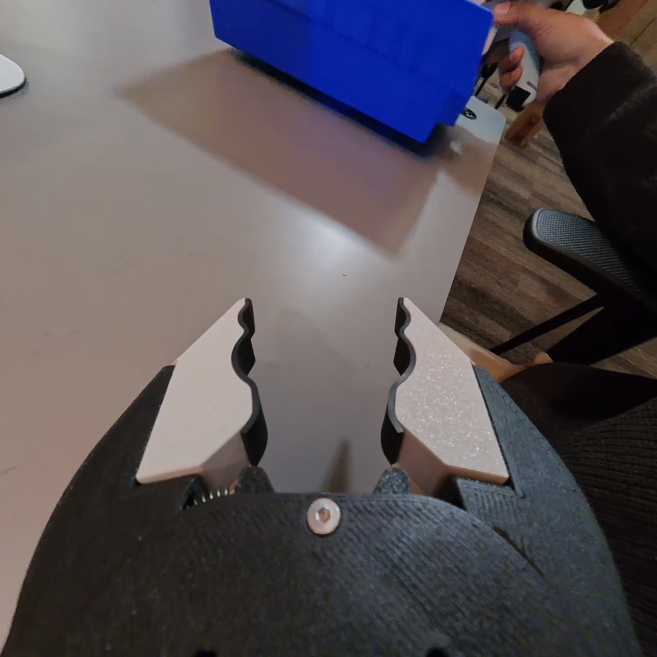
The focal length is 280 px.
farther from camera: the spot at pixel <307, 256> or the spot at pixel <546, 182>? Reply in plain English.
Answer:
From the camera's viewpoint, the farther of the spot at pixel <307, 256> and the spot at pixel <546, 182> is the spot at pixel <546, 182>.
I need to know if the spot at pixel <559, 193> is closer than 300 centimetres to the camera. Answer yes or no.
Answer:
yes
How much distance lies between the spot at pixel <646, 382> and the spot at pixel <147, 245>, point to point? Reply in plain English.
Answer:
The estimated distance from the spot at pixel <147, 245> to the spot at pixel <646, 382> is 44.0 centimetres.
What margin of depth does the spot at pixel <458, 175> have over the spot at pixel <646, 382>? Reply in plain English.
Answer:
Along the optical axis, the spot at pixel <458, 175> lies beyond the spot at pixel <646, 382> by 7.6 centimetres.
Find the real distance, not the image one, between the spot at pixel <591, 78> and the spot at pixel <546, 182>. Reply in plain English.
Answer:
Measured point to point, the spot at pixel <591, 78> and the spot at pixel <546, 182> are 240.2 centimetres apart.
